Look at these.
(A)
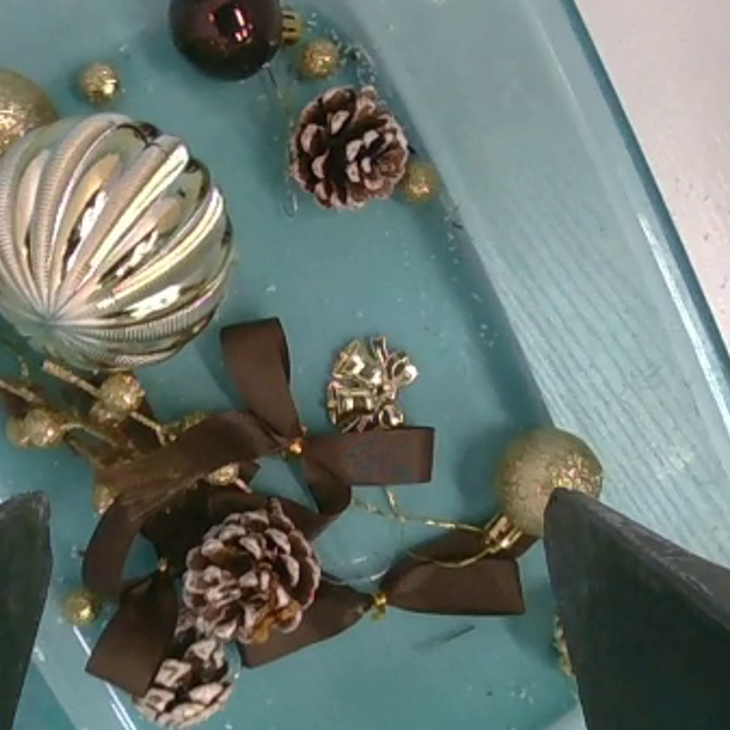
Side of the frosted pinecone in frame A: left.
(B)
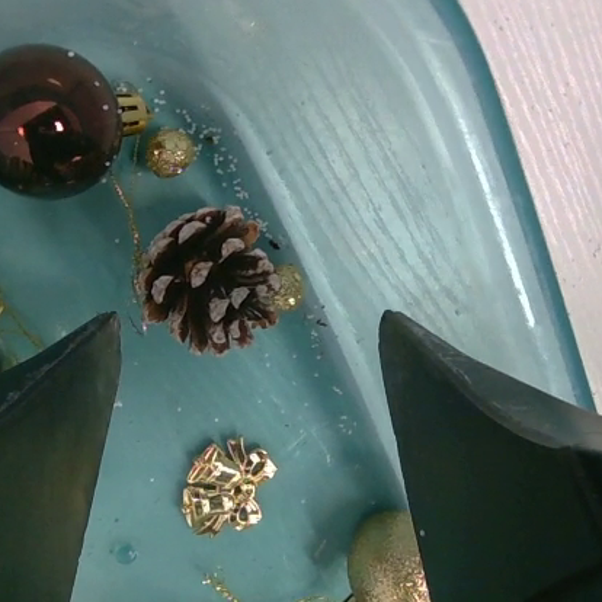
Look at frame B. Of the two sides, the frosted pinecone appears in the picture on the left.
